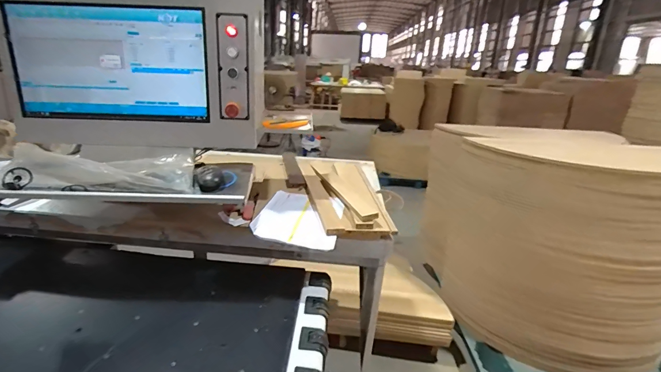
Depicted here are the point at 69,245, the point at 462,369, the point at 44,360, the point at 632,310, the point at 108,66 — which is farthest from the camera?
the point at 462,369

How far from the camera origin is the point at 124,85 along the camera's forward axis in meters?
0.851

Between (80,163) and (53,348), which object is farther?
(80,163)

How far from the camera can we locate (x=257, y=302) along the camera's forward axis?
2.651 ft

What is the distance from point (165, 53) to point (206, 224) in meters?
0.446

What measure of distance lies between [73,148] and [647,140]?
285.5 cm

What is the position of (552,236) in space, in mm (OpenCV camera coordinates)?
(999, 225, 1689)

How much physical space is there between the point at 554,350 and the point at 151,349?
65.13 inches

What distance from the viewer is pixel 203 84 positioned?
34.21 inches

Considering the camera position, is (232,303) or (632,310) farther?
(632,310)

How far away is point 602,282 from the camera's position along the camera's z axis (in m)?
1.581

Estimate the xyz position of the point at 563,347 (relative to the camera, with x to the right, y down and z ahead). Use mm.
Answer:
(980, 680, 1600)

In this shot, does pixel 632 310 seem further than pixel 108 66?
Yes

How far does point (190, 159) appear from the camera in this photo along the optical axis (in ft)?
2.853

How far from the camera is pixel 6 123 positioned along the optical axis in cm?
117.6

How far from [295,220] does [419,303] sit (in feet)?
3.696

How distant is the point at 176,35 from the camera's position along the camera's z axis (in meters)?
0.821

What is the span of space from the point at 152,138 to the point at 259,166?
1.655 feet

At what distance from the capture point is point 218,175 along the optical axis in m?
0.833

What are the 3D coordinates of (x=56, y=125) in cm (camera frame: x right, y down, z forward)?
(-70.3, -15.5, 84.9)

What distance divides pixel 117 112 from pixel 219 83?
0.270m

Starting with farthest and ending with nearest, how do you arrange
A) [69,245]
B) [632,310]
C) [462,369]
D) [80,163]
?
[462,369] → [632,310] → [69,245] → [80,163]

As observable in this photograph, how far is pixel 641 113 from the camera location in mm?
2192
